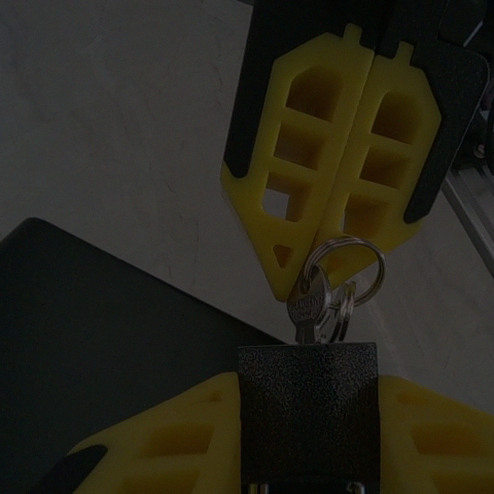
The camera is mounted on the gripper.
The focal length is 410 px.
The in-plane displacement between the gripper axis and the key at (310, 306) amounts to 0.000 meters left and 0.015 meters up.
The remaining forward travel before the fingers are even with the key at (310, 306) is 0.017 meters.
